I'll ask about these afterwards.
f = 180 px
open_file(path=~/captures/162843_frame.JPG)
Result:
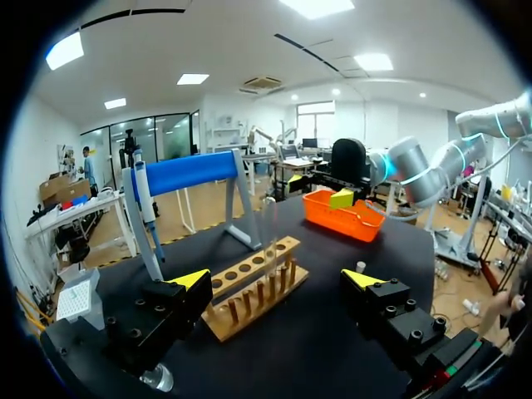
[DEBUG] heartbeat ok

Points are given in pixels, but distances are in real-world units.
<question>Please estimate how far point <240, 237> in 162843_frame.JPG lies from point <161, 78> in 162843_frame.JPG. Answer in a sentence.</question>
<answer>Point <161, 78> in 162843_frame.JPG lies at a distance from point <240, 237> in 162843_frame.JPG of about 3833 millimetres.</answer>
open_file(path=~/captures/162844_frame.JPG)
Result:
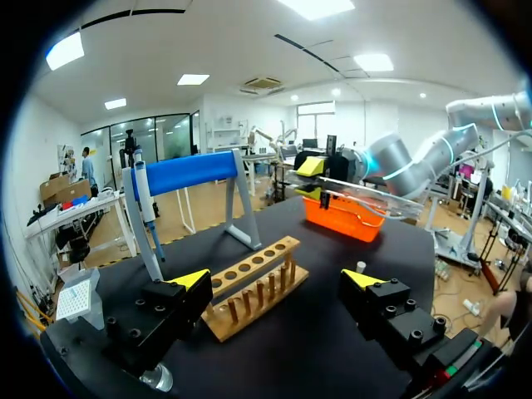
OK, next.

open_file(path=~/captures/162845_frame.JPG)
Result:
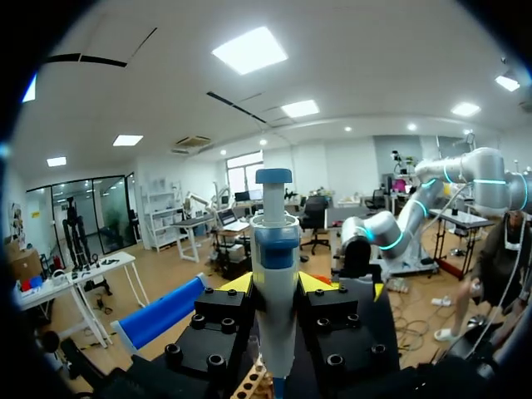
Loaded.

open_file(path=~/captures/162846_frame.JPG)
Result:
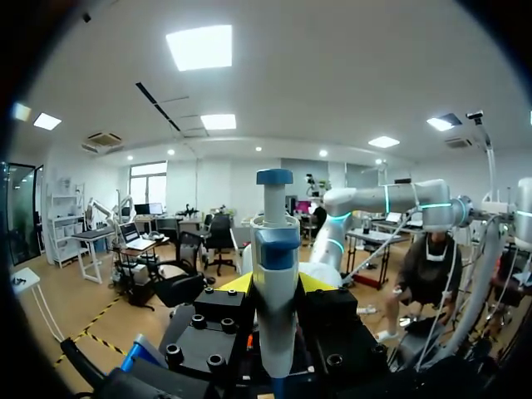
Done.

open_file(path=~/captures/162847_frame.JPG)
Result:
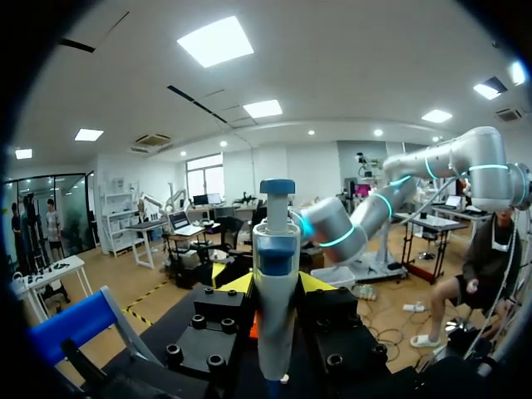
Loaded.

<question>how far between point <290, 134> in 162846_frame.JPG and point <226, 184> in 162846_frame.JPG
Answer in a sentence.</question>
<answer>The distance of point <290, 134> in 162846_frame.JPG from point <226, 184> in 162846_frame.JPG is about 2486 millimetres.</answer>
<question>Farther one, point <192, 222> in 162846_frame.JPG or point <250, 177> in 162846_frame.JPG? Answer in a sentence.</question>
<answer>Checking point <192, 222> in 162846_frame.JPG against point <250, 177> in 162846_frame.JPG, the farther from the camera turns out to be point <250, 177> in 162846_frame.JPG.</answer>
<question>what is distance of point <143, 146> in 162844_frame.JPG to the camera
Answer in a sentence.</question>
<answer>The picture puts point <143, 146> in 162844_frame.JPG at a depth of 4137 millimetres.</answer>
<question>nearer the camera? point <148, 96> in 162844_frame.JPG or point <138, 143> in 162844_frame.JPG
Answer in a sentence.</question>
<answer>Of point <148, 96> in 162844_frame.JPG and point <138, 143> in 162844_frame.JPG, the lower depth value goes to point <148, 96> in 162844_frame.JPG.</answer>
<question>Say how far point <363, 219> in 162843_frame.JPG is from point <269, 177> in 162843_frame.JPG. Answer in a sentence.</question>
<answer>The vector from point <363, 219> in 162843_frame.JPG to point <269, 177> in 162843_frame.JPG has a length of 4261 millimetres.</answer>
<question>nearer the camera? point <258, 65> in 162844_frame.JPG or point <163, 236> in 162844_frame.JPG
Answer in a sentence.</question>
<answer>Between point <258, 65> in 162844_frame.JPG and point <163, 236> in 162844_frame.JPG, the one that comes first in depth is point <163, 236> in 162844_frame.JPG.</answer>
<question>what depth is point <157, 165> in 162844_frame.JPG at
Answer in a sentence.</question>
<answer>The picture puts point <157, 165> in 162844_frame.JPG at a depth of 306 millimetres.</answer>
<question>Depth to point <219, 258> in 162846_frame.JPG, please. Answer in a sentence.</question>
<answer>The range from the camera to point <219, 258> in 162846_frame.JPG is 2937 millimetres.</answer>
